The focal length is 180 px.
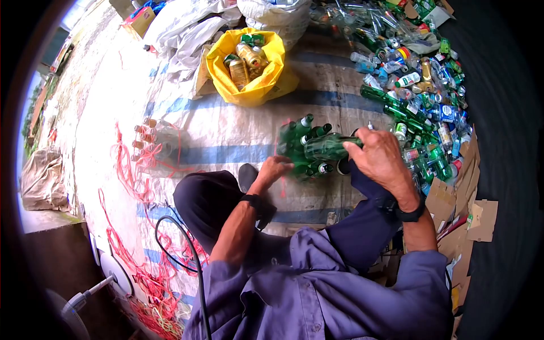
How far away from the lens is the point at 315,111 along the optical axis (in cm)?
83.5

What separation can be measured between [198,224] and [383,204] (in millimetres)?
387

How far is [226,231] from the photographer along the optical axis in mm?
340

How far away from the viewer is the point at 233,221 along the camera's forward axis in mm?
359

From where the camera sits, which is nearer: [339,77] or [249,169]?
[249,169]

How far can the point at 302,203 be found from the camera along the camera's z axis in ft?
2.65

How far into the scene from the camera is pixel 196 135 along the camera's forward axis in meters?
0.80

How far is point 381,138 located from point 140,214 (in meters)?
1.15

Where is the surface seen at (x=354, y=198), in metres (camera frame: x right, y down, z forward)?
(0.368, 0.144, 0.847)

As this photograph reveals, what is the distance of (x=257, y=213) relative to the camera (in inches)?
16.21

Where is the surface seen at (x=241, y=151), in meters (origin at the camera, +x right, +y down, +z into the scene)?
(-0.199, -0.088, 0.813)

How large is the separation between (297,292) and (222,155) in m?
0.70

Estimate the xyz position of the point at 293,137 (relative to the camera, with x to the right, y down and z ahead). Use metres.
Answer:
(0.038, -0.131, 0.686)

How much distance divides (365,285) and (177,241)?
0.90m

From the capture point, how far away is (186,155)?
30.67 inches

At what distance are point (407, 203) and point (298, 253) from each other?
0.28 metres

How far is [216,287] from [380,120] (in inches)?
41.96

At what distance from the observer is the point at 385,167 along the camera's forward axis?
9.54 inches

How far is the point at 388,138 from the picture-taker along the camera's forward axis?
249 millimetres

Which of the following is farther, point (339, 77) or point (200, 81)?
point (339, 77)
